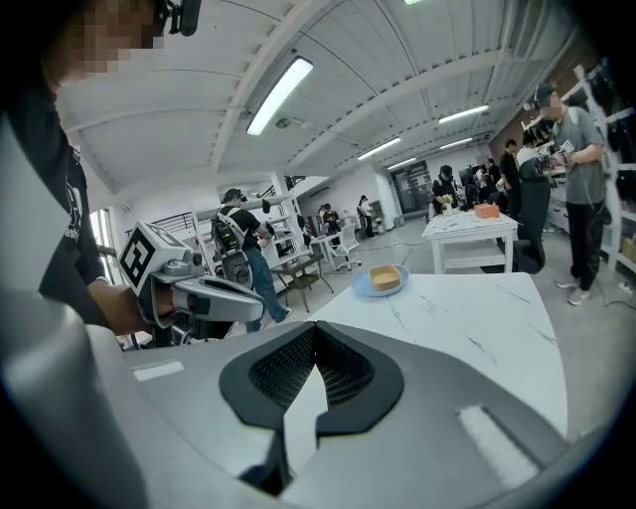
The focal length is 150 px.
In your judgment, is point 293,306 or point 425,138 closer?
point 293,306

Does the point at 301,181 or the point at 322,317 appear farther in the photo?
the point at 301,181

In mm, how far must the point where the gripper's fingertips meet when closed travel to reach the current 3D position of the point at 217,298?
112

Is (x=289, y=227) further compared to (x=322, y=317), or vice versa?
(x=289, y=227)

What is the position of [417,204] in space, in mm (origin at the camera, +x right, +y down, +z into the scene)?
(3778, -1655, 4981)

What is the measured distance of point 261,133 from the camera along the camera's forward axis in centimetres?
214.0

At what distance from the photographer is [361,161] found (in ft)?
15.768

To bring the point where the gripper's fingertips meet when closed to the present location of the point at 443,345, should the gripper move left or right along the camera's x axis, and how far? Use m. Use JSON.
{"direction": "right", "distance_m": 0.284}

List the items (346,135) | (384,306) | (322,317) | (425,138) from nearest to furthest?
(384,306), (322,317), (346,135), (425,138)

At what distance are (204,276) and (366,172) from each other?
5830 mm

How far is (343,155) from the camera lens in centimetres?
404.0

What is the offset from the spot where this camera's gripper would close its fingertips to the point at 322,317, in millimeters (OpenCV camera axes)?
(22, 202, 412)

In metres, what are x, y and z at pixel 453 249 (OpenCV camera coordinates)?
(1.098, 0.010, 0.976)

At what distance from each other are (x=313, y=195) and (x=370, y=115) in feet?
10.853

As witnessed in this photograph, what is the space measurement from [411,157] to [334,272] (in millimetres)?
5133

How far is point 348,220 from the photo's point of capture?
5219mm

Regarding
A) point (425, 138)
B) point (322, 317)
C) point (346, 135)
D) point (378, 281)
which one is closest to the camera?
point (322, 317)

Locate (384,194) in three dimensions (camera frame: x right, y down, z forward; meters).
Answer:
(2.445, -1.992, 5.156)

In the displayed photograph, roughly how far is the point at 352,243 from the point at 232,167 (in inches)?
116.55

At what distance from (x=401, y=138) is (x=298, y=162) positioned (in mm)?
3006

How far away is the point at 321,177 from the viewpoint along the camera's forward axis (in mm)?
4865

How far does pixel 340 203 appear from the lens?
205.07 inches

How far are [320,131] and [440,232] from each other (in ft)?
9.726

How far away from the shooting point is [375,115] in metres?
2.361

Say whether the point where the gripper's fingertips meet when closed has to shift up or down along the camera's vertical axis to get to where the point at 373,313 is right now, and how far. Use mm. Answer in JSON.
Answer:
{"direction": "down", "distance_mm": 162}

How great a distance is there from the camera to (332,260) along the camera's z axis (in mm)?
3144

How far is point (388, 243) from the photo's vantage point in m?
3.927
